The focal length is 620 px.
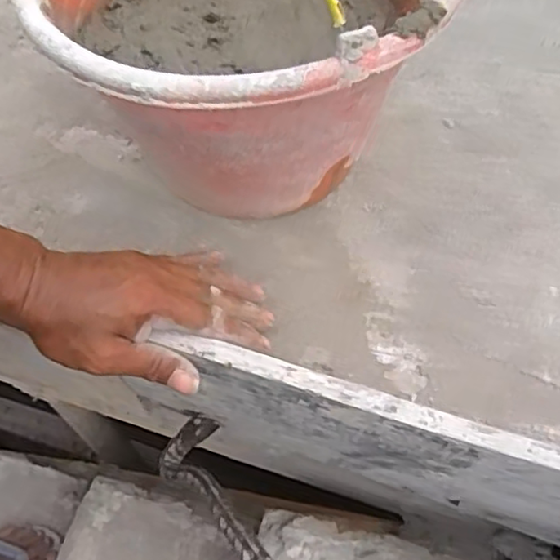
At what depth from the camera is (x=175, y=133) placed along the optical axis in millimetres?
382

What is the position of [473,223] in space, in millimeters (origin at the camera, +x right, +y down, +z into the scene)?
(162, -49, 509)

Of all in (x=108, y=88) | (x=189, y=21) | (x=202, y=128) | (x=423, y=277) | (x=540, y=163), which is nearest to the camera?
(x=108, y=88)

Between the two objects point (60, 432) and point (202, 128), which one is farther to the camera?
point (60, 432)

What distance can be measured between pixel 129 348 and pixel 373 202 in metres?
0.240

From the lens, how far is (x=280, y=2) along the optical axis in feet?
1.490

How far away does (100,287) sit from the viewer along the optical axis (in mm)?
379

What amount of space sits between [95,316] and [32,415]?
62.81 inches

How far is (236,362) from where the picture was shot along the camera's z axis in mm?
396

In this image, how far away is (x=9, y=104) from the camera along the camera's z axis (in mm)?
554

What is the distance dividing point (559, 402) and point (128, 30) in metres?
0.395

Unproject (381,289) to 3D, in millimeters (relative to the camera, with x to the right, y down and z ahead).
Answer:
(79, 5, 478)

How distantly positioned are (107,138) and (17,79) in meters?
0.112

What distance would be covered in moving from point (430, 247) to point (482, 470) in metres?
0.169

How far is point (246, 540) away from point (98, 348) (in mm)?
197

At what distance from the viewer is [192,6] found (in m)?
0.432

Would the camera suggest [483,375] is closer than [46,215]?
Yes

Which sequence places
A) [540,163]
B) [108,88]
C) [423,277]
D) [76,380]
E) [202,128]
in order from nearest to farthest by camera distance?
1. [108,88]
2. [202,128]
3. [423,277]
4. [540,163]
5. [76,380]

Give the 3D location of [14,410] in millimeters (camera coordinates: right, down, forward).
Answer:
(-747, 355, 1822)

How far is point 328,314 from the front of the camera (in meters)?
0.466

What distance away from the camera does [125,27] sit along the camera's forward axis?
414mm

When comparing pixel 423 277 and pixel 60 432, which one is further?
pixel 60 432

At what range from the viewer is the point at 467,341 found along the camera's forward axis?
18.05 inches
